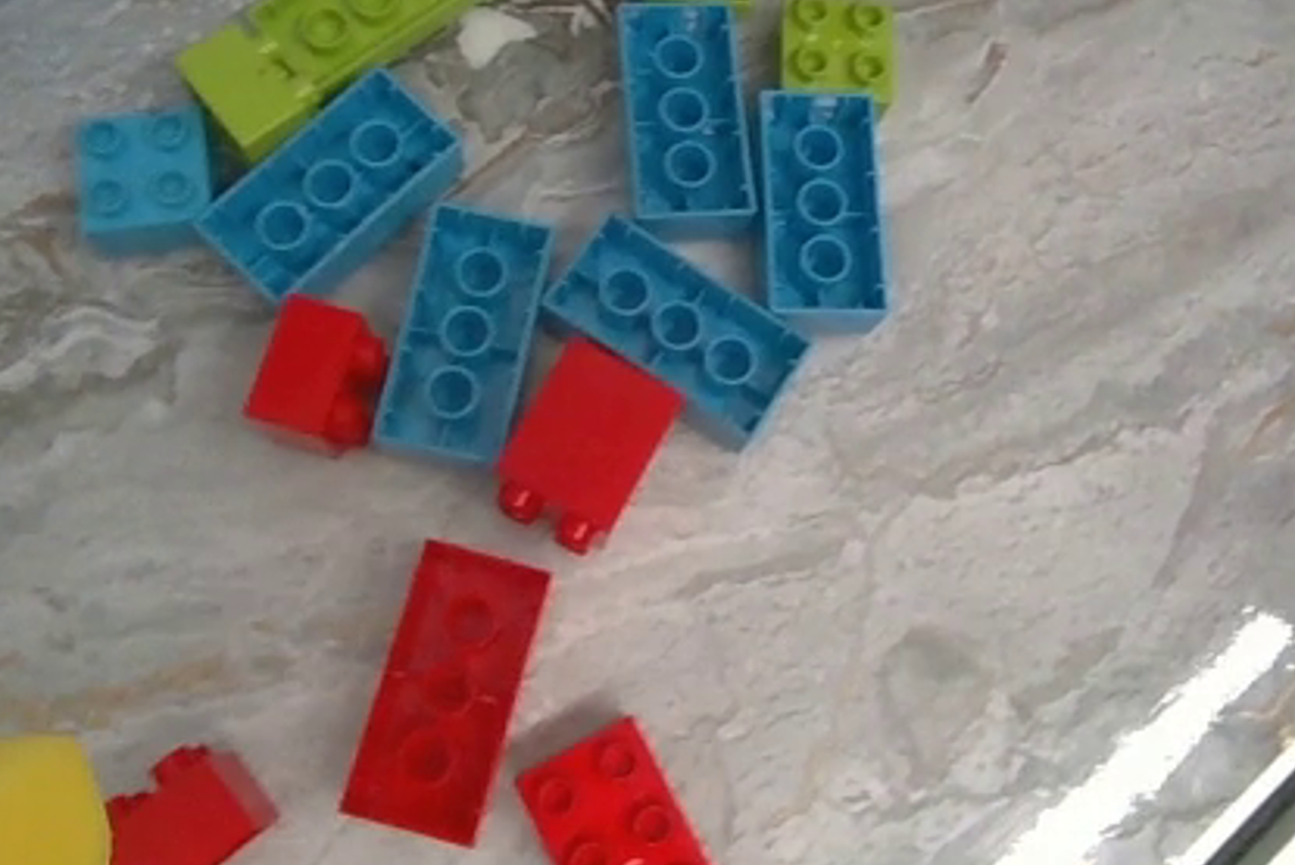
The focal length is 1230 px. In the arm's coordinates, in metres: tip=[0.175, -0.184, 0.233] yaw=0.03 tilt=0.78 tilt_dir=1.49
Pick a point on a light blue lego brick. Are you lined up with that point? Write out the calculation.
Light blue lego brick: pixel (628, 295)
Spot straight below the gripper: (613, 775)
Gap right in the image ~ 0.002 m
Gap up in the image ~ 0.118 m
Image right, in the arm's axes = (cos(yaw), sin(yaw)) = (cos(0.03), sin(0.03)) = (1.000, 0.030)
Image up, in the arm's axes = (-sin(yaw), cos(yaw)) = (-0.030, 1.000)
Move = gap right * image right + gap up * image up = 0.002 * (1.000, 0.030) + 0.118 * (-0.030, 1.000) = (-0.002, 0.118) m
New position = tip + move = (0.175, -0.184) + (-0.002, 0.118) = (0.173, -0.066) m
Distance to move = sqrt((-0.002)**2 + 0.118**2) = 0.118 m
Lined up (within 0.02 m)? 0.118 >= 0.02, so no
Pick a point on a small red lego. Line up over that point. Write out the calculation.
Small red lego: pixel (600, 413)
Spot straight below the gripper: (613, 775)
Gap right in the image ~ -0.005 m
Gap up in the image ~ 0.082 m
Image right, in the arm's axes = (cos(yaw), sin(yaw)) = (cos(0.03), sin(0.03)) = (1.000, 0.030)
Image up, in the arm's axes = (-sin(yaw), cos(yaw)) = (-0.030, 1.000)
Move = gap right * image right + gap up * image up = -0.005 * (1.000, 0.030) + 0.082 * (-0.030, 1.000) = (-0.007, 0.082) m
New position = tip + move = (0.175, -0.184) + (-0.007, 0.082) = (0.168, -0.102) m
Distance to move = sqrt((-0.007)**2 + 0.082**2) = 0.082 m
Lined up before moving (within 0.02 m)? 0.082 >= 0.02, so no
